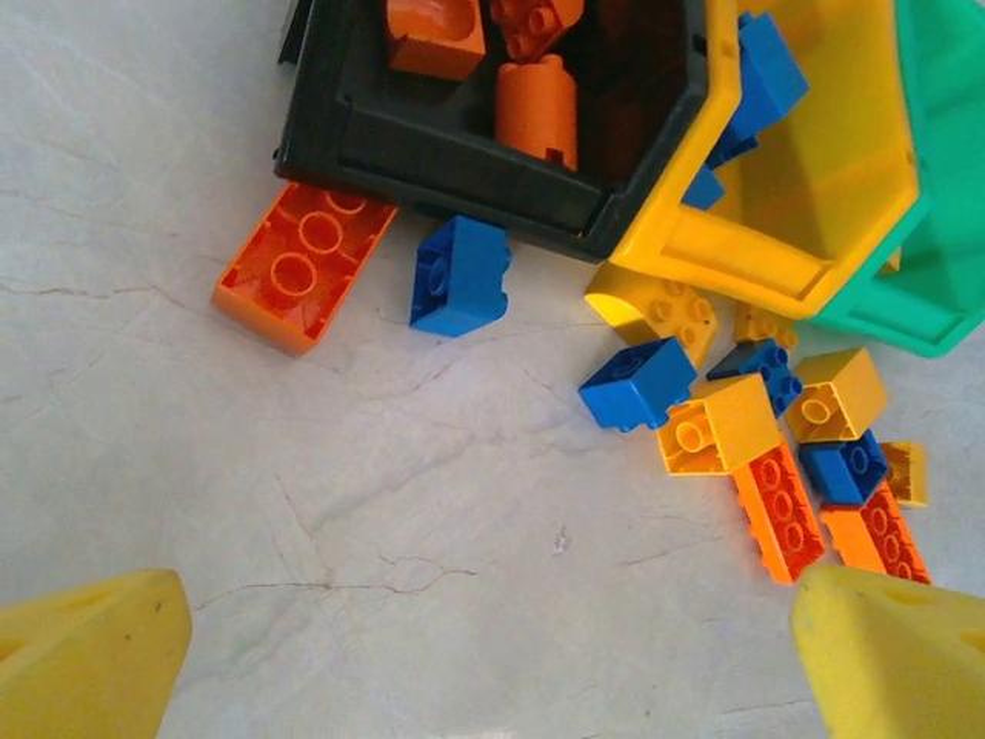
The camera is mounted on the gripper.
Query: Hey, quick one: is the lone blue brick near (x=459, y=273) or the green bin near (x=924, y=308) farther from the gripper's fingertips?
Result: The green bin.
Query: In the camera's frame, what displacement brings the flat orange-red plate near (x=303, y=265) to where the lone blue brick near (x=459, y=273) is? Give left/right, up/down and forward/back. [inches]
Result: Right by 1.8 in / down by 0.0 in / forward by 0.5 in.
